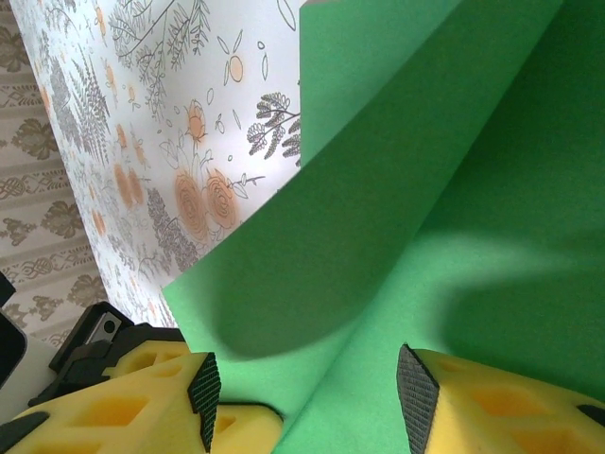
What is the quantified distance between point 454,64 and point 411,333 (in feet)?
0.237

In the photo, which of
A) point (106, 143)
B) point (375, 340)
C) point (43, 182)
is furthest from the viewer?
point (43, 182)

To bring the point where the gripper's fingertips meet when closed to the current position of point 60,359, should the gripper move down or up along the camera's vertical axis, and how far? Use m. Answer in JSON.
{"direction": "down", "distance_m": 0.021}

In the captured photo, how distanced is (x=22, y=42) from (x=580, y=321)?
790 mm

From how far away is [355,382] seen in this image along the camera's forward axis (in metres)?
0.130

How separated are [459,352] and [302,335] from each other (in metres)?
0.041

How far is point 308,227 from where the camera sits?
7.8cm

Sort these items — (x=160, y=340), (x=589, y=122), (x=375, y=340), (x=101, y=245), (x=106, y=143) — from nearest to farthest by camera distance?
(x=589, y=122) → (x=375, y=340) → (x=160, y=340) → (x=106, y=143) → (x=101, y=245)

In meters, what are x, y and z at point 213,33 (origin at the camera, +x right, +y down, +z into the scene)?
(-0.035, -0.074, 0.141)

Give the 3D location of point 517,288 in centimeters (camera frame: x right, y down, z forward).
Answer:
(4.5, 1.3, 7.8)

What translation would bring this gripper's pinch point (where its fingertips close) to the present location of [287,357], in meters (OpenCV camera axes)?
(-0.006, 0.001, 0.009)

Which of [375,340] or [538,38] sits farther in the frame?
[375,340]

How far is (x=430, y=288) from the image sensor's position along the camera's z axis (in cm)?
9.6

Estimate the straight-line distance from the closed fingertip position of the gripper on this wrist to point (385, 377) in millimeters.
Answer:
39

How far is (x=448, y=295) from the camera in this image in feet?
0.302

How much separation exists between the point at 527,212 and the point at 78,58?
36.7 cm

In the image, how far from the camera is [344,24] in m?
0.093

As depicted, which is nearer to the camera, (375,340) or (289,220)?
(289,220)

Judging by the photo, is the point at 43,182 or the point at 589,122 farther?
the point at 43,182

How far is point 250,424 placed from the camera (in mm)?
115

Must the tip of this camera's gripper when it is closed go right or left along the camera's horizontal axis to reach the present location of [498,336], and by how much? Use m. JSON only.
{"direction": "right", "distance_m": 0.044}

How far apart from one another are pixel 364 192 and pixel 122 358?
121 millimetres

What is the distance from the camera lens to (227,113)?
0.150m

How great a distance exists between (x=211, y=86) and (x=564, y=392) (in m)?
0.151

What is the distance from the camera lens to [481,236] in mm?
81

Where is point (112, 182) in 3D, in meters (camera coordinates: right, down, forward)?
(-0.186, -0.043, 0.353)

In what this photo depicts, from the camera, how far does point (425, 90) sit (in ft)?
0.214
